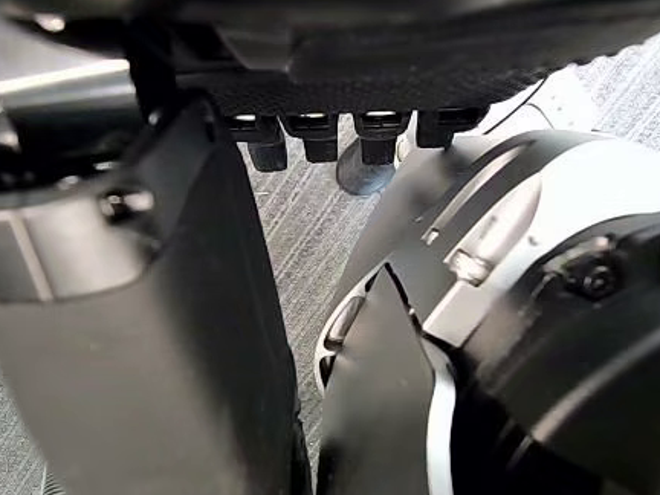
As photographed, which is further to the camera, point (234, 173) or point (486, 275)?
point (486, 275)

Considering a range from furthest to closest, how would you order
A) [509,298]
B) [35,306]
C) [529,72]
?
1. [509,298]
2. [529,72]
3. [35,306]

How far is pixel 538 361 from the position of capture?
0.263ft

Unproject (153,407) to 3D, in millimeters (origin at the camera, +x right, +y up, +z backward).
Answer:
(-19, -17, -51)

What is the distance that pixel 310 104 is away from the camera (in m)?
0.091

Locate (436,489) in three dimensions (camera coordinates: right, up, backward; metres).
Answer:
(0.013, -0.030, -0.057)

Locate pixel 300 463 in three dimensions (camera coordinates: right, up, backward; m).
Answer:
(-0.005, -0.039, -0.085)

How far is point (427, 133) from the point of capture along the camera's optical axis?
0.417ft

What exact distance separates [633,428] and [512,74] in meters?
0.058

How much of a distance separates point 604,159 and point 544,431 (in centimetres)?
7.3

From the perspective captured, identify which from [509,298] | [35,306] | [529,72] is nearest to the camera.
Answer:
[35,306]

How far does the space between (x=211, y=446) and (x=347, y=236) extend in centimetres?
59.6

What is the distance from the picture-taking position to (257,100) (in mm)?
85

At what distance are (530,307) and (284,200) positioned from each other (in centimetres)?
57.0

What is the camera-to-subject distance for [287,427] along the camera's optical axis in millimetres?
74

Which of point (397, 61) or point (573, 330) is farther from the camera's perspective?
point (573, 330)

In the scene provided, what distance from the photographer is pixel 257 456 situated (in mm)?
62

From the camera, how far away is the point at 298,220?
2.130 ft

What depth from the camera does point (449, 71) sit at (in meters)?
0.062

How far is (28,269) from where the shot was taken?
4.2 centimetres

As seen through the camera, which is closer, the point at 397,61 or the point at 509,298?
the point at 397,61

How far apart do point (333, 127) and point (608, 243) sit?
0.069 m
